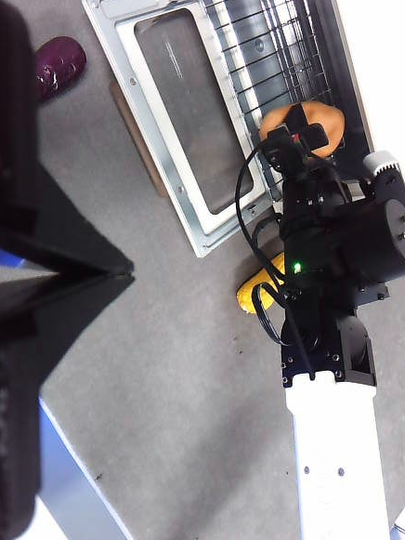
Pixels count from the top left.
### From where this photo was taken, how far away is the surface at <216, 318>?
about 23.2 inches

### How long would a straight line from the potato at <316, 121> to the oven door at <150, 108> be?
about 7.2 inches

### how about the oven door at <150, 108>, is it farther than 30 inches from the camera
no

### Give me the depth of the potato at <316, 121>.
about 18.4 inches

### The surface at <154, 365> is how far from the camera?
about 21.1 inches

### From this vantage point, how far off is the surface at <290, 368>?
about 13.8 inches

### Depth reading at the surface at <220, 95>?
about 22.1 inches

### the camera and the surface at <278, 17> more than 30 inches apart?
no

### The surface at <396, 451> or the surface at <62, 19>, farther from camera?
the surface at <396, 451>

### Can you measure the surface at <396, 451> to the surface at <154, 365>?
about 25.5 inches

